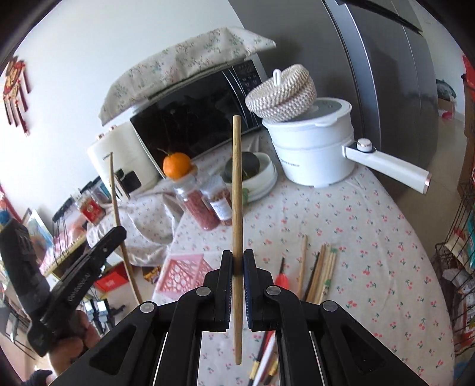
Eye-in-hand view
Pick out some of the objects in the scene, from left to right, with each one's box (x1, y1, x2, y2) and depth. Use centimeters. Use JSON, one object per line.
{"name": "black microwave oven", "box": [130, 60, 262, 176], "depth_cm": 52.8}
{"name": "pink plastic basket", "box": [156, 254, 212, 300], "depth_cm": 32.2}
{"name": "orange fruit", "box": [163, 153, 191, 180], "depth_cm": 46.7}
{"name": "glass jar", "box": [174, 173, 220, 230], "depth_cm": 40.2}
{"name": "glass jar", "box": [200, 175, 232, 225], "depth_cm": 40.8}
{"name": "white bowl", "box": [226, 152, 274, 195], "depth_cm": 45.3}
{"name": "woven basket", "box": [245, 64, 316, 122], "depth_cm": 29.5}
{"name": "white electric pot", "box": [262, 98, 431, 194], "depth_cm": 35.0}

